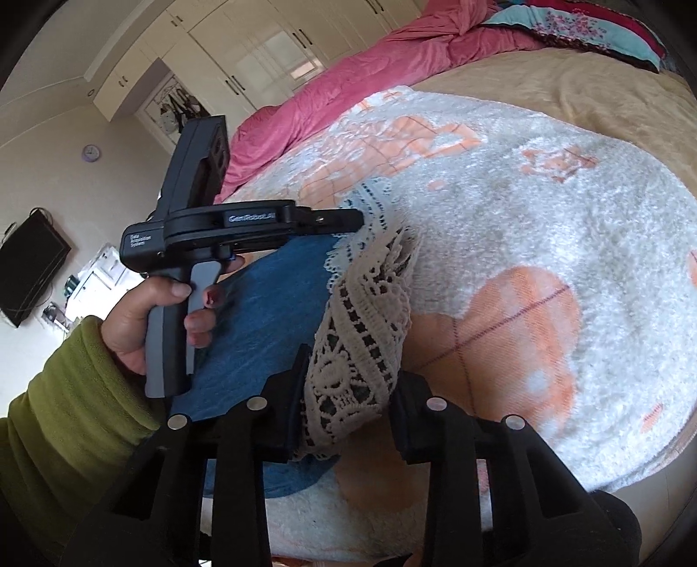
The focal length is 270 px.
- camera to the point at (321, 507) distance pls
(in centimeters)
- 10 cm
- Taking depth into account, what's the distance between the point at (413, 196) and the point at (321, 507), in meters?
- 0.22 m
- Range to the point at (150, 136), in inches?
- 94 in
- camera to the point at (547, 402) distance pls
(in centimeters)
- 7 cm
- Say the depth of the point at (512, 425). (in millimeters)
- 62 mm
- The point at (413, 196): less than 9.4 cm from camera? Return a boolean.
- false
